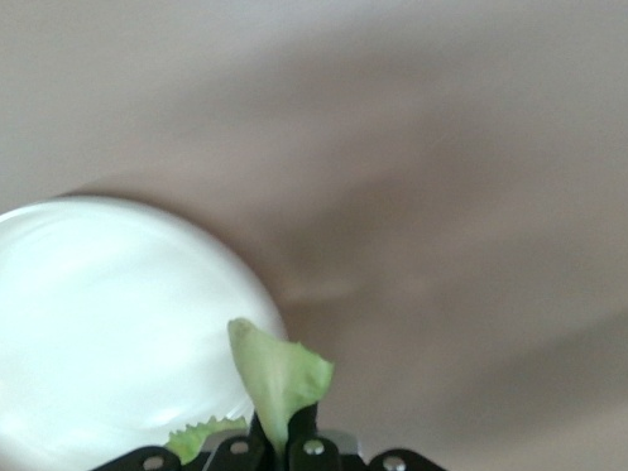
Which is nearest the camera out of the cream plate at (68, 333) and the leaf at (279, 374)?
leaf
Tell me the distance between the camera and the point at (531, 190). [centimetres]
24.7
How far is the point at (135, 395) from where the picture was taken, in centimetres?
30.6
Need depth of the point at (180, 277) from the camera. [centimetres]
26.9
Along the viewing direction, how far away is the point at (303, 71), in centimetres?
23.2
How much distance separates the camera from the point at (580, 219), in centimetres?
25.2
